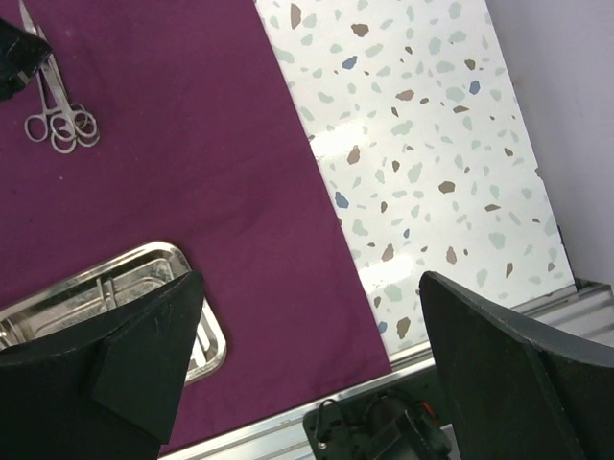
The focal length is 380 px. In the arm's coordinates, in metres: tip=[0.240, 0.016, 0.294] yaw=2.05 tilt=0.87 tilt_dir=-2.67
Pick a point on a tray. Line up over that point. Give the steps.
Tray: at (125, 278)
Going straight down, the gripper lands at: (309, 249)
Error right in the image ≈ -0.207 m
Error up in the image ≈ -0.034 m
Image right, in the arm's axes = (cos(yaw), sin(yaw)) = (cos(2.05), sin(2.05)) = (-0.461, 0.887)
Image up, in the arm's axes = (-sin(yaw), cos(yaw)) = (-0.887, -0.461)
Move = error right * image right + error up * image up = -0.207 * (-0.461, 0.887) + (-0.034) * (-0.887, -0.461) = (0.126, -0.168) m
Target = tip + move = (0.240, 0.016) + (0.126, -0.168) = (0.366, -0.152) m
Distance to move = sqrt(0.126^2 + (-0.168)^2) = 0.210 m
Lined up before moving (within 0.02 m)? 0.210 >= 0.02, so no
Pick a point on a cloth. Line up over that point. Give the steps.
Cloth: at (201, 165)
Going straight down, the gripper lands at: (309, 249)
Error right in the image ≈ -0.120 m
Error up in the image ≈ 0.093 m
Image right, in the arm's axes = (cos(yaw), sin(yaw)) = (cos(2.05), sin(2.05)) = (-0.461, 0.887)
Image up, in the arm's axes = (-sin(yaw), cos(yaw)) = (-0.887, -0.461)
Move = error right * image right + error up * image up = -0.120 * (-0.461, 0.887) + 0.093 * (-0.887, -0.461) = (-0.027, -0.149) m
Target = tip + move = (0.240, 0.016) + (-0.027, -0.149) = (0.213, -0.133) m
Distance to move = sqrt((-0.027)^2 + (-0.149)^2) = 0.151 m
Lined up before moving (within 0.02 m)? 0.151 >= 0.02, so no
